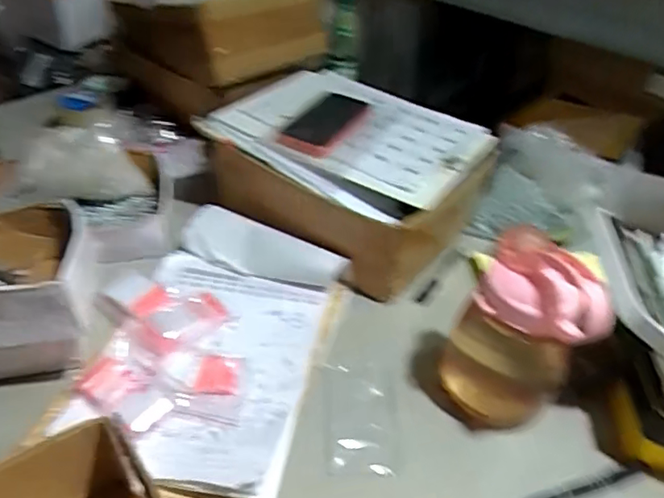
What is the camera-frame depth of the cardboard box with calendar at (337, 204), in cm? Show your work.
Edges: (194, 118), (428, 264)
Physical size across the view ≈ 37.5 cm
Size in the image = √((428 − 194)² + (264 − 118)²) = 276 px
Focal length ≈ 550 px
Depth = focal length × physical size ÷ size in the image = 550 × 37.5 ÷ 276 = 74.7 cm
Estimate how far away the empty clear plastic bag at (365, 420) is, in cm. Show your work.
Edges: (358, 367), (363, 474)
Physical size across the view ≈ 10.6 cm
Size in the image = √((363 − 358)² + (474 − 367)²) = 107 px
Depth = focal length × physical size ÷ size in the image = 550 × 10.6 ÷ 107 = 54.5 cm
